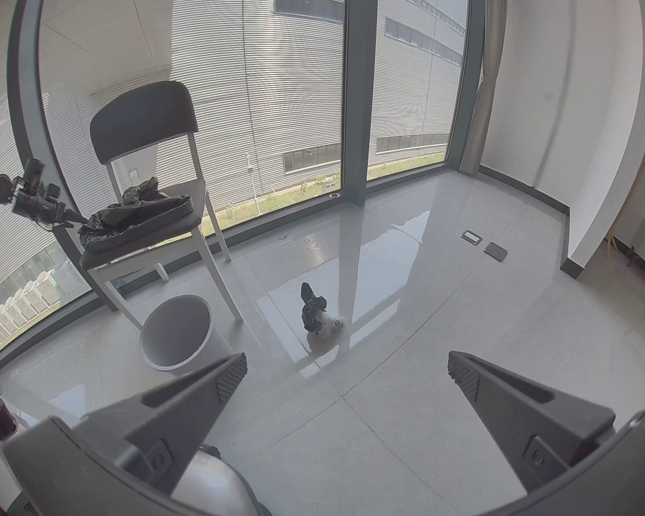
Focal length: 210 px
Calculate the distance from the spot at pixel <333, 168> to the spot at pixel <331, 371>. Report lengths in cm. Reply in plain English. Answer: Taking depth into account, the spot at pixel <333, 168> and the spot at pixel <331, 371> are 114.8 centimeters apart.
Calculate the distance from the spot at pixel <394, 374> to the spot at pixel <507, 277>. Report lengths in cm. Reply in plain English. Answer: Taking depth into account, the spot at pixel <394, 374> and the spot at pixel <507, 277> are 78.3 centimeters apart.
Calculate the distance from the spot at pixel <454, 176> to the spot at pixel <314, 148>. Report lengths in cm. Reply in plain English. Answer: Taking depth into account, the spot at pixel <454, 176> and the spot at pixel <314, 148> are 154.1 centimeters apart.
Along the viewing direction, how far away is the spot at pixel <331, 371>? Report lengths in cm. Reply in plain English. Answer: The spot at pixel <331, 371> is at a depth of 63.5 centimeters.
In this image, which is closer: the spot at pixel <314, 148> or the spot at pixel <394, 374>? Reply in plain English. Answer: Weighing the spot at pixel <314, 148> against the spot at pixel <394, 374> for camera distance, the nearer is the spot at pixel <394, 374>.
What's the distance to the spot at pixel <333, 168> from the camera position? Report lengths in cm. Reply in plain English. Answer: The camera sees the spot at pixel <333, 168> at a depth of 130.1 centimeters.
